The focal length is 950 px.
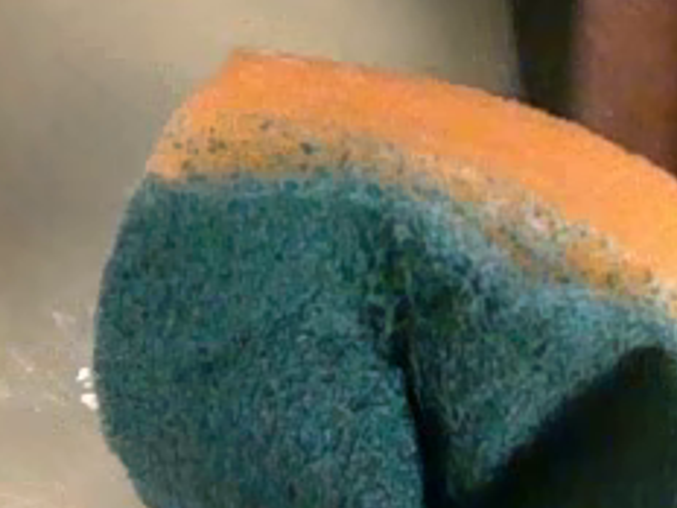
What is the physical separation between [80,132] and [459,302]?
0.138m

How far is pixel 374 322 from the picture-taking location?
0.324 ft

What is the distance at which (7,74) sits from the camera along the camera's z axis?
21.1 centimetres

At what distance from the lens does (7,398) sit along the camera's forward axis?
21.9 cm

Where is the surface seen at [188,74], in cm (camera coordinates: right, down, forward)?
(-3.2, -3.9, 21.2)

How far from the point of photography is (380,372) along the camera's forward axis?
98mm

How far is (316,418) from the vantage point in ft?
0.322

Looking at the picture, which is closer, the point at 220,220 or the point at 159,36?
the point at 220,220

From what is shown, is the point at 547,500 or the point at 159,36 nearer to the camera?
the point at 547,500

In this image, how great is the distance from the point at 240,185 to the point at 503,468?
4.1cm

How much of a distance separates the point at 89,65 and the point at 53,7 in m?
0.014

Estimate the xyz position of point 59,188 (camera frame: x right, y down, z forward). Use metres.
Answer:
(-0.060, -0.014, 0.214)

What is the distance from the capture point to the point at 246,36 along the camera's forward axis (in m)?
0.211

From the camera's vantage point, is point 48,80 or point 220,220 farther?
point 48,80

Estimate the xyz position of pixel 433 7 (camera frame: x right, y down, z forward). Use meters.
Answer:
(0.022, -0.054, 0.212)

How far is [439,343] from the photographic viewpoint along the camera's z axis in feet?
0.319

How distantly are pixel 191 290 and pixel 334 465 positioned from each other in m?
0.024

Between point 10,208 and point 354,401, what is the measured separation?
0.140 meters

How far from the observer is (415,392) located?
0.323ft

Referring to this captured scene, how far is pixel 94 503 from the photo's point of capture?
22.3cm
